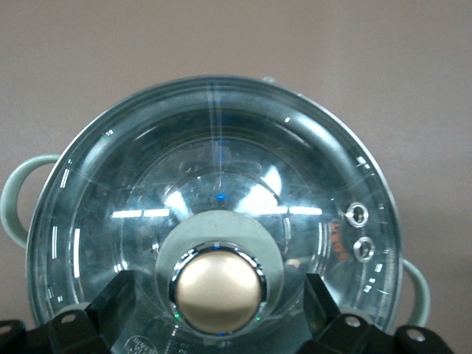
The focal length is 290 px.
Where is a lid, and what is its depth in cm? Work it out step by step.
Pixel: (222, 187)
Edge pixels: (35, 215), (395, 215)
Size in the image = 395 - 35 = 360 px
True size: about 20.2 cm
Depth = focal length * true size / size in the image = 290 * 20.2 / 360 = 16.3 cm
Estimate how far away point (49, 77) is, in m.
0.311
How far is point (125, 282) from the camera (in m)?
0.137
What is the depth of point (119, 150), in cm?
16.8
